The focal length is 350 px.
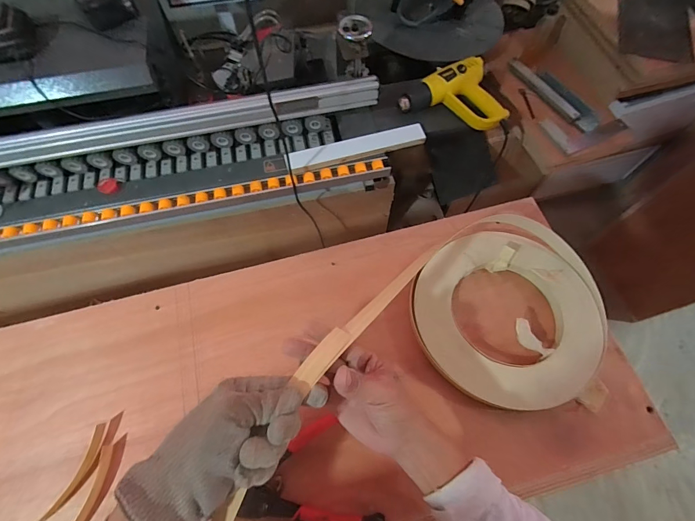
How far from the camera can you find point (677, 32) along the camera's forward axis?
1.022 meters

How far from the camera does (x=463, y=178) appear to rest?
4.048ft

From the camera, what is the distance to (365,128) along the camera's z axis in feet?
3.202

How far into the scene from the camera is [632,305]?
1468mm

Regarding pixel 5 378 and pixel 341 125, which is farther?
pixel 341 125

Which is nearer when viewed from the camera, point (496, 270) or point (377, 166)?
point (496, 270)

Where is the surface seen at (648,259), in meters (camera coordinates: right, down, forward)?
(1.159, -0.006, 1.348)

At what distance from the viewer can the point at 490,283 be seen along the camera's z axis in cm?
55.5

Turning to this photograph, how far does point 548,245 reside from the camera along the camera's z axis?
558 mm

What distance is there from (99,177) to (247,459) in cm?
90.1

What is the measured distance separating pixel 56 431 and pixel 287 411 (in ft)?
1.278

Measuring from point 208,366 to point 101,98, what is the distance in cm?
68.0

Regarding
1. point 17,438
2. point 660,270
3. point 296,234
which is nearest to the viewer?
point 17,438

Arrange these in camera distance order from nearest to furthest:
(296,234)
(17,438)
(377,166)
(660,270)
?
(17,438)
(377,166)
(296,234)
(660,270)

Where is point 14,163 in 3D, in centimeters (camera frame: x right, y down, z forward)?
(-77.9, -22.6, 82.0)

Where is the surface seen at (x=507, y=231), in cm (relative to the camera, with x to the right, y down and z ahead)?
(26.8, -4.8, 58.6)

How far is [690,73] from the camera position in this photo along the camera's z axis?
3.345ft

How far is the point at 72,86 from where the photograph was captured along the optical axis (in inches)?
29.29

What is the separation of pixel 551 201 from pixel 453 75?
0.995 meters

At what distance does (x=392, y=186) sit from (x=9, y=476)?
0.970m

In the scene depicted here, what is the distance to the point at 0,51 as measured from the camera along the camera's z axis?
735mm

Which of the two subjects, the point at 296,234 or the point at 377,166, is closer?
the point at 377,166

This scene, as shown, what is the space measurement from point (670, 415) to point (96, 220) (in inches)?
84.28
